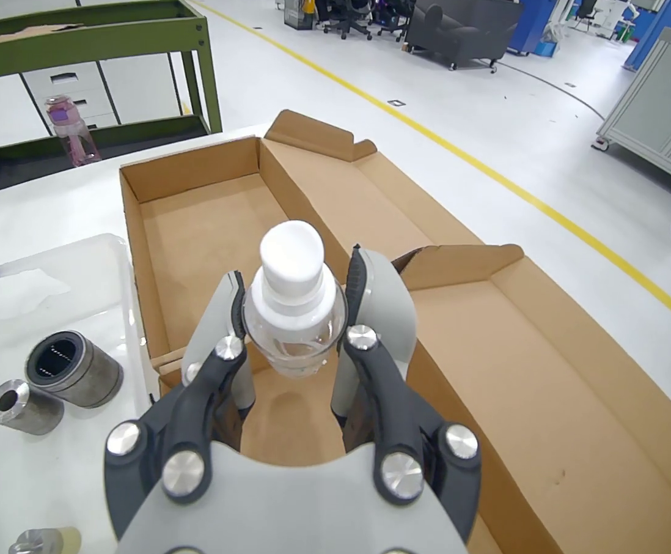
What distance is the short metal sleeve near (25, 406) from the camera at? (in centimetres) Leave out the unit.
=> 21.1
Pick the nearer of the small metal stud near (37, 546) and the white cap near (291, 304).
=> white cap
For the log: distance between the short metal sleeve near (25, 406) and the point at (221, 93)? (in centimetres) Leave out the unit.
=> 252.6
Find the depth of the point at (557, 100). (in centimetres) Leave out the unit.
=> 283.9
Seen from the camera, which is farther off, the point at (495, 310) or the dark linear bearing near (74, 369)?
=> point at (495, 310)
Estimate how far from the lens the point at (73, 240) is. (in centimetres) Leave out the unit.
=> 38.2
